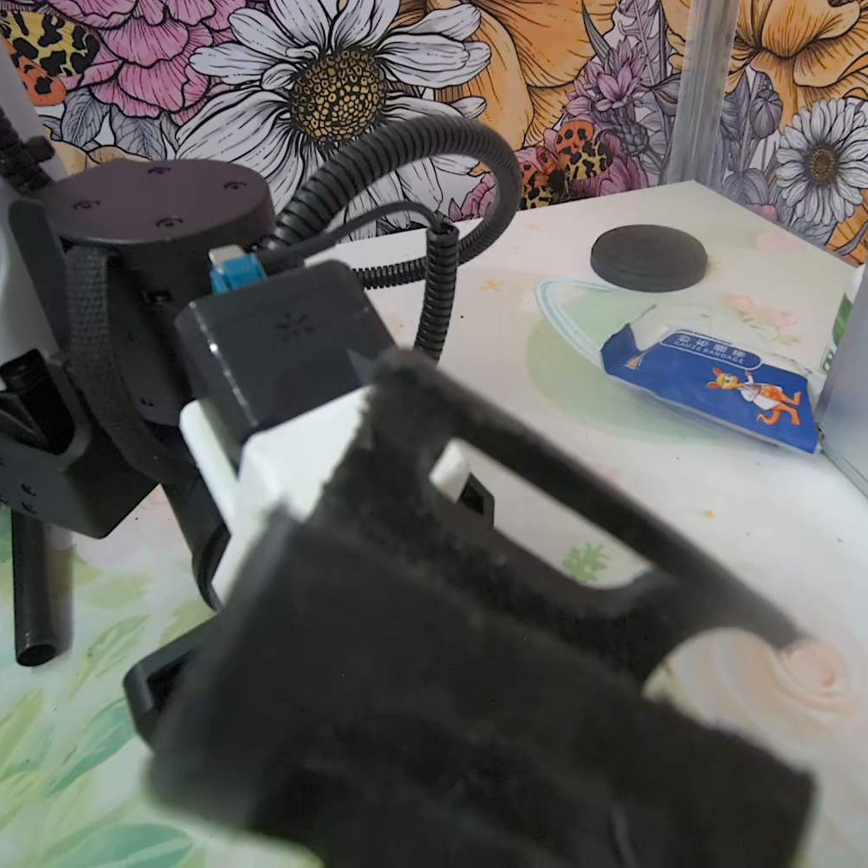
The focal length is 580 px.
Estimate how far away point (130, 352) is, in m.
0.164
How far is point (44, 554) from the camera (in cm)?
30.3
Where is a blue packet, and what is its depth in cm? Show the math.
Location: (709, 376)
Edge pixels: (610, 338), (813, 417)
Apparent size = √((813 − 610)² + (417 − 338)²) = 218 px
Real size ≈ 13.4 cm
Depth = focal length × real size / apparent size = 580 × 13.4 / 218 = 35.7 cm
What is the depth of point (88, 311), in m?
0.157
